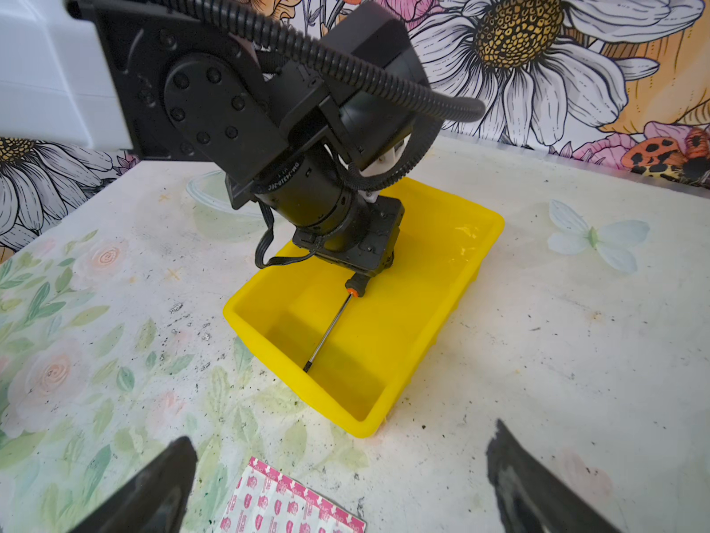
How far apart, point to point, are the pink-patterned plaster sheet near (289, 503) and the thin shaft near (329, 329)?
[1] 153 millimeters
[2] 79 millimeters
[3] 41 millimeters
1
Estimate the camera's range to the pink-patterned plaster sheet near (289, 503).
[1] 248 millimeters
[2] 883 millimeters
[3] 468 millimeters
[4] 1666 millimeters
1
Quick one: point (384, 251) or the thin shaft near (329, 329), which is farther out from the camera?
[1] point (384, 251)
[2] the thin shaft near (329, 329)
2
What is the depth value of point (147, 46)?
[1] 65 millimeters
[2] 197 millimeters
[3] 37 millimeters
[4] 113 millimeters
4
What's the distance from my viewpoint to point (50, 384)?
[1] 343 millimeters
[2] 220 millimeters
1
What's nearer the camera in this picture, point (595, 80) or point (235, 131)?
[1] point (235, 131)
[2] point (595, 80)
1
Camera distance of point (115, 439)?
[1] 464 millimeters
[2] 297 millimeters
2
